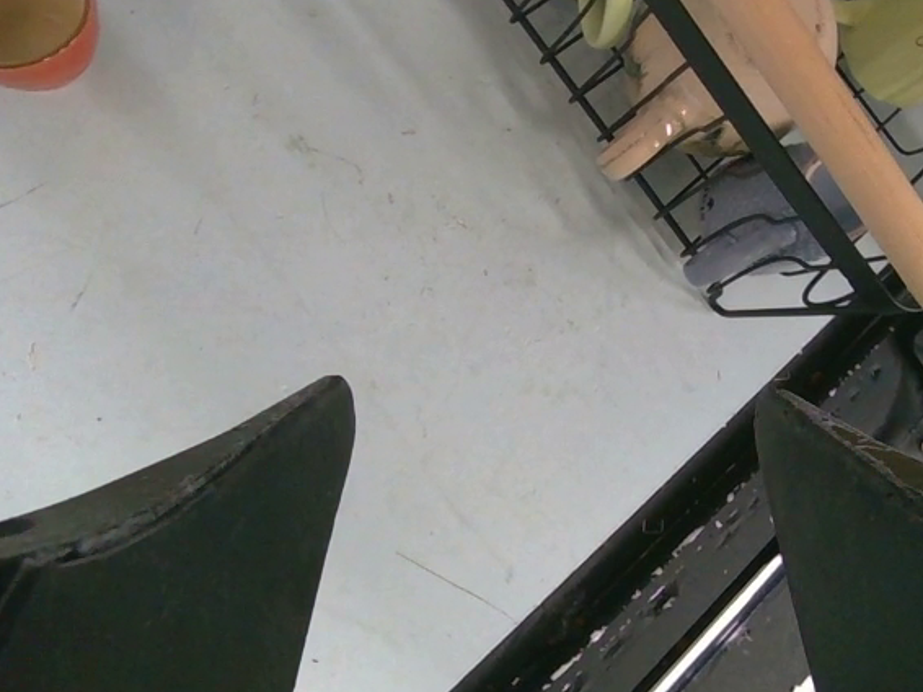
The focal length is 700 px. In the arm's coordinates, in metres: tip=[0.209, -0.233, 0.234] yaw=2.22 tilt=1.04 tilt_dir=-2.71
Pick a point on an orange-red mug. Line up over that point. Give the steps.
Orange-red mug: pixel (2, 0)
Spot straight below the gripper: (404, 407)
Gap right in the image ≈ -0.177 m
Gap up in the image ≈ 0.175 m
Image right, in the arm's axes = (cos(yaw), sin(yaw)) = (cos(2.22), sin(2.22)) = (-0.605, 0.797)
Image up, in the arm's axes = (-sin(yaw), cos(yaw)) = (-0.797, -0.605)
Move = gap right × image right + gap up × image up = -0.177 × (-0.605, 0.797) + 0.175 × (-0.797, -0.605) = (-0.032, -0.247) m
Target = tip + move = (0.209, -0.233) + (-0.032, -0.247) = (0.177, -0.480) m
Distance to move = √((-0.032)² + (-0.247)²) = 0.249 m
Lined up already (within 0.02 m)? 0.249 ≥ 0.02, so no
